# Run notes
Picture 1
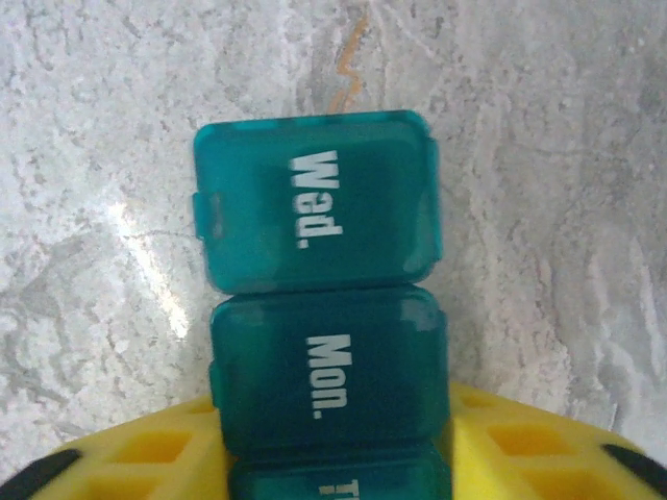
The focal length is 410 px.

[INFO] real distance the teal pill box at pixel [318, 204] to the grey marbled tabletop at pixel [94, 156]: 56 mm
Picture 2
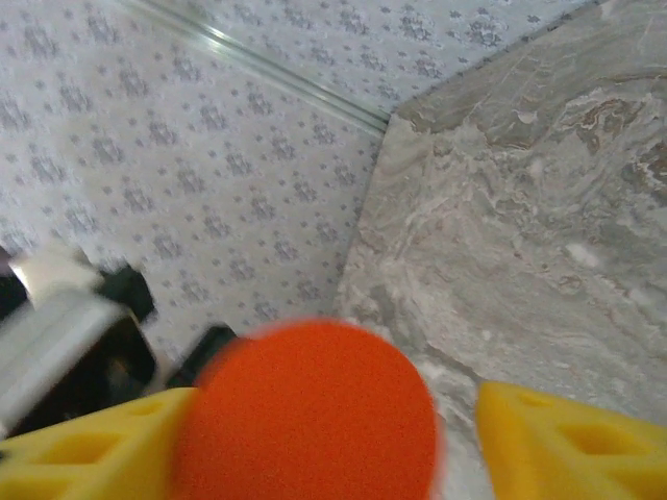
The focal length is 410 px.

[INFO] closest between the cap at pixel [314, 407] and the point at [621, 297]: the cap at pixel [314, 407]
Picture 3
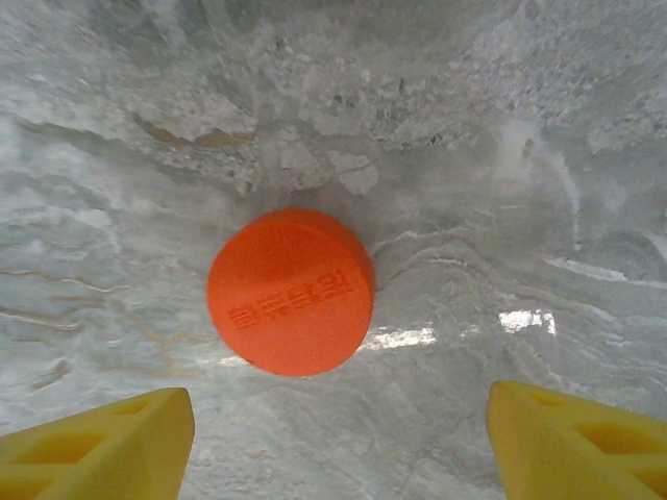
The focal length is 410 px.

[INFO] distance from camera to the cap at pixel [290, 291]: 120 mm
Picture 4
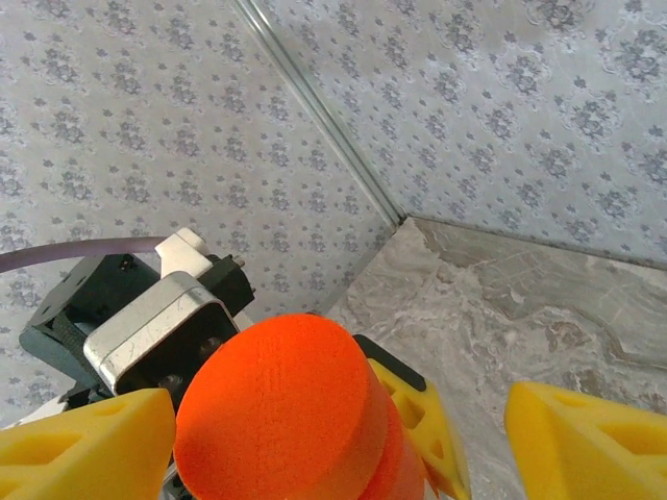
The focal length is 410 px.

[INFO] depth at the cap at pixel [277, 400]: 91 mm
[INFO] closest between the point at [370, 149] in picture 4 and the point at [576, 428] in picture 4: the point at [576, 428] in picture 4
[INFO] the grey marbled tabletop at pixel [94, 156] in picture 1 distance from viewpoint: 88 mm
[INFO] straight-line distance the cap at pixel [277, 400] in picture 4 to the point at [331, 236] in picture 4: 812 mm
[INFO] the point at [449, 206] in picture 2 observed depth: 507 mm
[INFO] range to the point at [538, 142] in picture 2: 408 mm
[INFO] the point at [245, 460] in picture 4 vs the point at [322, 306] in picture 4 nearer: the point at [245, 460] in picture 4
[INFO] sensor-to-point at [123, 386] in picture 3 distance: 162 mm
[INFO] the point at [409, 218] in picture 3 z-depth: 127 mm
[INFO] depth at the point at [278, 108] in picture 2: 738 mm
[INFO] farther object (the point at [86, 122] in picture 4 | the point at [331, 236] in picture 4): the point at [331, 236] in picture 4
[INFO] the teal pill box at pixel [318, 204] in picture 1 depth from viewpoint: 66 mm
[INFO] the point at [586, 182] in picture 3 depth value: 117 mm
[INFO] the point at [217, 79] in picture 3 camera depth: 122 mm
